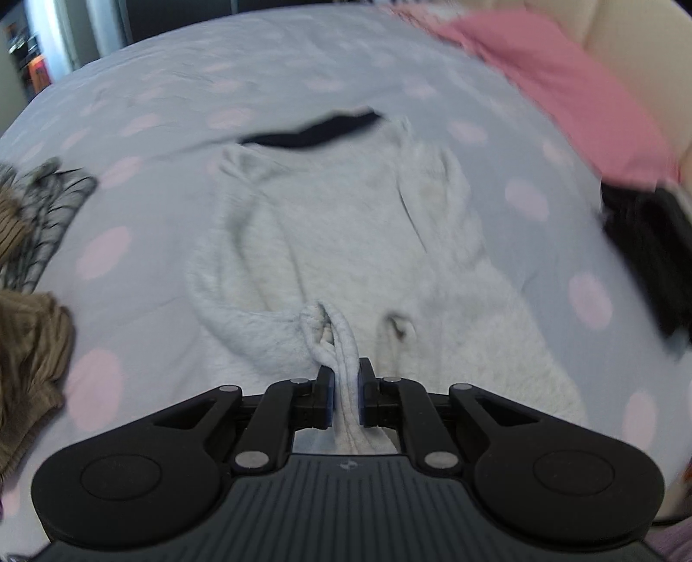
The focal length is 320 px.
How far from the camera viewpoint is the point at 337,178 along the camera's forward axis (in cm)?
32.6

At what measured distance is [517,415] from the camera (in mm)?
74

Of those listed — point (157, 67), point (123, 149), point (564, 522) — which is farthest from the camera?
point (157, 67)

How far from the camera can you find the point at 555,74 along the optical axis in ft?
1.727

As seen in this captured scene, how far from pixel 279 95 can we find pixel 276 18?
30.42 inches

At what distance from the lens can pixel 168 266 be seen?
10.64 inches

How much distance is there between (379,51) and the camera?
614mm

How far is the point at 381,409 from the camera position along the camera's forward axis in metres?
0.098

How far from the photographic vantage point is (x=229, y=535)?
39 millimetres

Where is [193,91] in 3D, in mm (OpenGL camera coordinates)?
(-295, 376, -479)

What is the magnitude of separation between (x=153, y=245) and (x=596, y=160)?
2.356 ft

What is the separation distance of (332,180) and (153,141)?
303mm

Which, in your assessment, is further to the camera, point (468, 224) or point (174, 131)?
point (174, 131)

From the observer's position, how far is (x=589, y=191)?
1.280 ft

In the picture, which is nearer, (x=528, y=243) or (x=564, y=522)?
(x=564, y=522)

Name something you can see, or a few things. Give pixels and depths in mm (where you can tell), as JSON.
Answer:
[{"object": "dark collar", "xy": [311, 129], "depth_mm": 336}, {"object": "light grey sweatshirt", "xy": [346, 224], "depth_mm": 306}, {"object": "black garment", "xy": [648, 246]}, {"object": "dotted bed sheet", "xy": [173, 86], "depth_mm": 500}, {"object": "pink pillow", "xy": [562, 86], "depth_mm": 515}]

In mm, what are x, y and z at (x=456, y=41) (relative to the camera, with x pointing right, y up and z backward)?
(325, 747, -720)

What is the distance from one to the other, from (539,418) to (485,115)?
55.8cm
